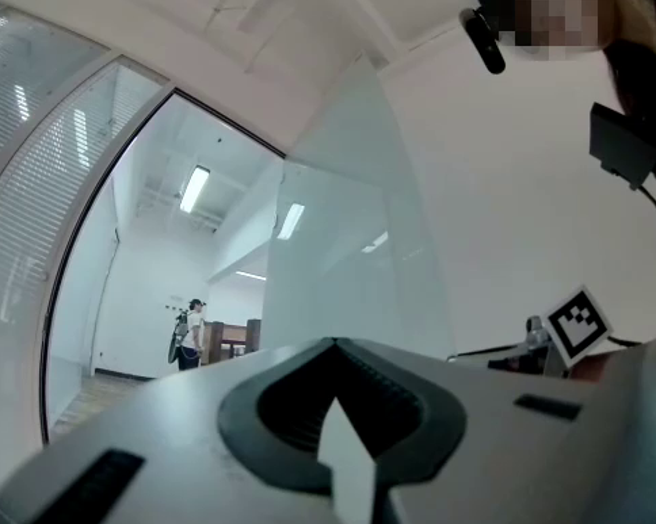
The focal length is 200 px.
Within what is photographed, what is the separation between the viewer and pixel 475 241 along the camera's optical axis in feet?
2.524

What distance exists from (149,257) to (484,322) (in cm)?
468.1

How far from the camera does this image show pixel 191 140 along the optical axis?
7.966 ft

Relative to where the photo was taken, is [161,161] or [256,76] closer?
[256,76]

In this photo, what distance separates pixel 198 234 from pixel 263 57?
11.946 ft

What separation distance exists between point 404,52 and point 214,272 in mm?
4308

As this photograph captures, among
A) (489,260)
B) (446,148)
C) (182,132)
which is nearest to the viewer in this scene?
(489,260)

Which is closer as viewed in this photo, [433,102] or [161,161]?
[433,102]

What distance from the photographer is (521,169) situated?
64.3 cm

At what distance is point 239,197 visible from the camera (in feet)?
11.848

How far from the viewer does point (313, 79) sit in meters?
1.868

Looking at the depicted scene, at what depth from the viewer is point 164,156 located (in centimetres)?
253.7

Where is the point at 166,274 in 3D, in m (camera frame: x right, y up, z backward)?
(-3.075, -0.302, -3.372)

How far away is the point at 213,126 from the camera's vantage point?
2.316 metres

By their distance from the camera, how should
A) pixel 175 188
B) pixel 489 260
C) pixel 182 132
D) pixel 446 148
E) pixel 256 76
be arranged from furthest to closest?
pixel 175 188 → pixel 182 132 → pixel 256 76 → pixel 446 148 → pixel 489 260

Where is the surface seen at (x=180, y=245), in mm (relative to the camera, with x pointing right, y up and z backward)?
(-2974, 264, -3662)

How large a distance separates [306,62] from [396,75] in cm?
104.8

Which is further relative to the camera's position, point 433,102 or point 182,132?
point 182,132

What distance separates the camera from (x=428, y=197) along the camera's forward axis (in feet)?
3.222

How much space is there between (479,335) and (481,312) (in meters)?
0.095

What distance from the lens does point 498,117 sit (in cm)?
73.8

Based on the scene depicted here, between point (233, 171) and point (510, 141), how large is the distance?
140.96 inches

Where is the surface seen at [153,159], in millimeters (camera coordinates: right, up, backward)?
(-2903, 1598, -2537)
